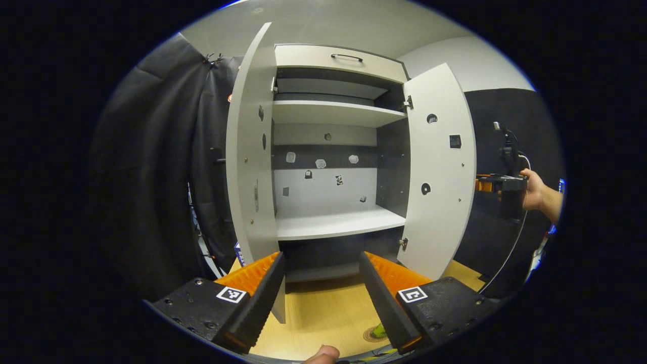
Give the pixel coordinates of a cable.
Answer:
(505,262)

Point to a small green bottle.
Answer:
(378, 330)

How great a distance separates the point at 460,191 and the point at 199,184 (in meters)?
0.995

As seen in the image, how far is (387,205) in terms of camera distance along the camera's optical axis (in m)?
0.675

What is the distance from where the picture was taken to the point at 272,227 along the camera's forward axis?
375mm

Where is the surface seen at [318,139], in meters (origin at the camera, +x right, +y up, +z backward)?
(-0.018, 0.227, -0.696)

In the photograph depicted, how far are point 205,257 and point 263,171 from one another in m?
0.833

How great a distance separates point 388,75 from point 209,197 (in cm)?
98.9

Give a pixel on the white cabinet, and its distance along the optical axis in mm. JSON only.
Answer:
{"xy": [333, 222], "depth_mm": 557}

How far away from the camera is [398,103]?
1.692 ft

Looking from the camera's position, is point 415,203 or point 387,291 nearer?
point 387,291

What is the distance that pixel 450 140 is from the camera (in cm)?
31.2

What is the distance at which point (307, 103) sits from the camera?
434mm

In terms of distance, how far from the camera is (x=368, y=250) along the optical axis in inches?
25.46

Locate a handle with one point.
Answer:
[346,56]

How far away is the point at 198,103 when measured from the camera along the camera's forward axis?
53.1 cm

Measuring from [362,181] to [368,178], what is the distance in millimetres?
37

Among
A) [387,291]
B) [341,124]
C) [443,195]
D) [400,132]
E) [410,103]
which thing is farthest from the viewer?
[341,124]

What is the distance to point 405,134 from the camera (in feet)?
1.702

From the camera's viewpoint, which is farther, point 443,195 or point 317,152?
point 317,152

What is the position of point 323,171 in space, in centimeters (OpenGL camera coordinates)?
(0.7, 6.8, -71.8)
